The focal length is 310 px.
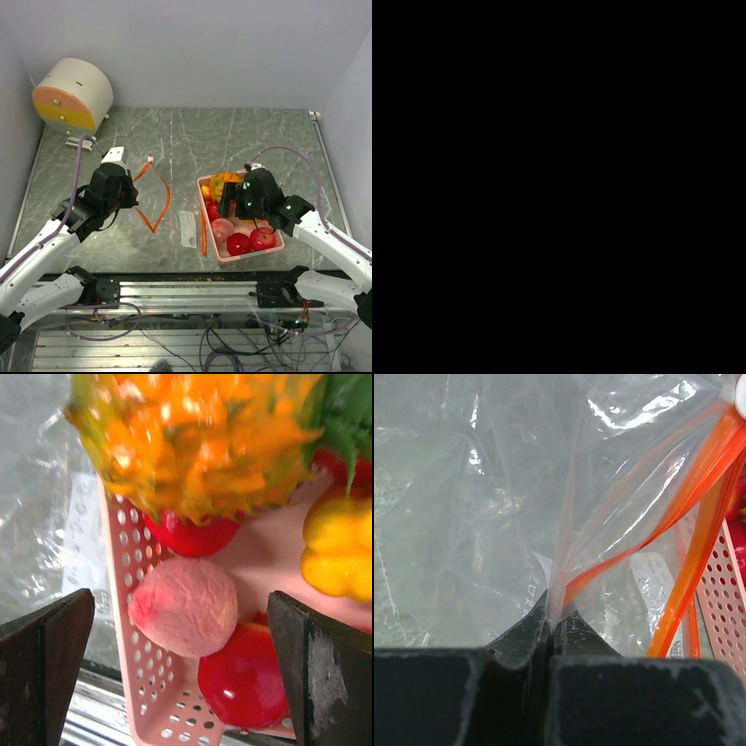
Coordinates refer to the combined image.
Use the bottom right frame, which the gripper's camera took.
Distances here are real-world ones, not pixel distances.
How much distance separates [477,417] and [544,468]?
0.086 metres

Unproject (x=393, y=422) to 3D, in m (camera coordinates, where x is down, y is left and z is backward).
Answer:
(-0.134, 0.160, -0.304)

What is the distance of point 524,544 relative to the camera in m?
0.326

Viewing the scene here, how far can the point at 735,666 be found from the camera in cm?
34.5

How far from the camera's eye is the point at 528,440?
32.9cm

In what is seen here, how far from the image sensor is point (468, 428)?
0.321 m

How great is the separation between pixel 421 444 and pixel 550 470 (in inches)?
5.10

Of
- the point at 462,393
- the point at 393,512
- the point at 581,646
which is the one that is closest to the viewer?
the point at 581,646

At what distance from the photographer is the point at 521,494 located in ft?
1.076

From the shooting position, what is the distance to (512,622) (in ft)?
1.053

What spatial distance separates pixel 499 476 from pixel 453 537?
79 mm

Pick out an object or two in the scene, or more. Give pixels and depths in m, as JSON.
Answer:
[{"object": "bag", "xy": [477, 487], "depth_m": 0.320}]

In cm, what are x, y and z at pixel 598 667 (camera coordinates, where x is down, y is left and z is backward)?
(1.2, -0.4, -3.3)

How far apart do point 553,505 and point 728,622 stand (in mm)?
229

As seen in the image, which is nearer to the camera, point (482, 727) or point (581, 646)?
point (482, 727)

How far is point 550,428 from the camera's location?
32.9cm

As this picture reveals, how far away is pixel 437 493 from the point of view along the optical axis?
31.0 cm
